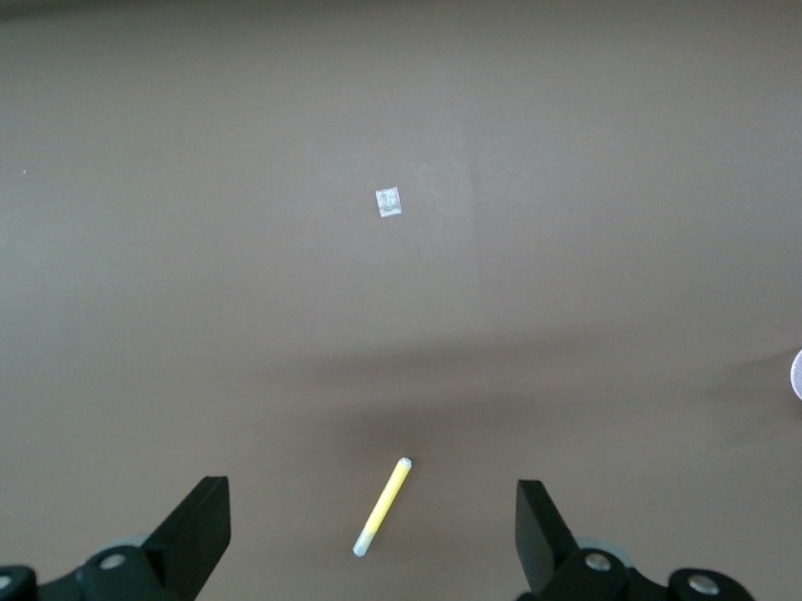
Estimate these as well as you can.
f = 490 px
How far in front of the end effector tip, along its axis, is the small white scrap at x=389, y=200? Still 38.9 cm.
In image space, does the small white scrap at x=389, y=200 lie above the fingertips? Yes.
